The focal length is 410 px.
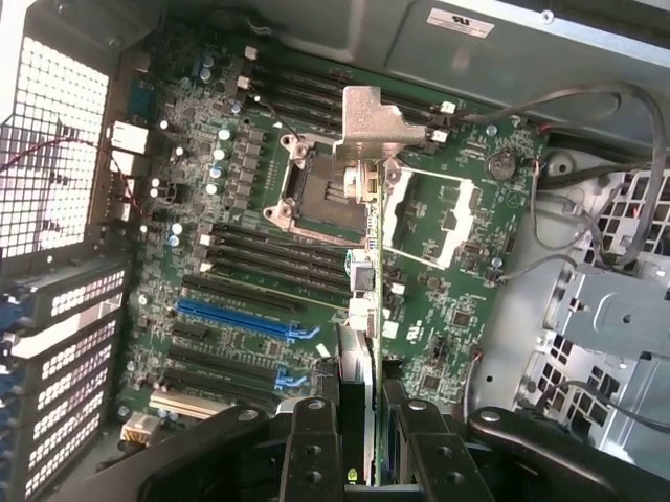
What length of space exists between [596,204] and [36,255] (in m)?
0.404

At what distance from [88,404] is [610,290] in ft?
1.215

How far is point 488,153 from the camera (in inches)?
12.26

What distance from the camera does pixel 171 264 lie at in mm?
325

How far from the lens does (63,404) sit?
10.71 inches

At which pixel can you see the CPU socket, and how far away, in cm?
[319, 194], 31.4 cm

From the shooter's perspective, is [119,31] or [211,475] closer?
[211,475]

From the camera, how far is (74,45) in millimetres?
223

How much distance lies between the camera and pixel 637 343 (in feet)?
0.828

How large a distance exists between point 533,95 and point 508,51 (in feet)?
0.208

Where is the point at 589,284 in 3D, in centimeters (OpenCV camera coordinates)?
(15.4, 1.7, 24.5)

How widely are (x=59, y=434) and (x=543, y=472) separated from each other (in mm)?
308

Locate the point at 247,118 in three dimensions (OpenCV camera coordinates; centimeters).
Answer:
(-6.4, -10.2, 30.5)

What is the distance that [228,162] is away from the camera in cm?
31.1

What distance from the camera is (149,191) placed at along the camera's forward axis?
0.310 meters

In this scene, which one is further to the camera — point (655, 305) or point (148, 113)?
point (148, 113)

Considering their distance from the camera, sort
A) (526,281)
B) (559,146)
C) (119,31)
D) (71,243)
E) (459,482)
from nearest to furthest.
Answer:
(459,482), (119,31), (71,243), (559,146), (526,281)

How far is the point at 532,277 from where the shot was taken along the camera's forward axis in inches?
13.61

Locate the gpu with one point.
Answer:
(356, 356)
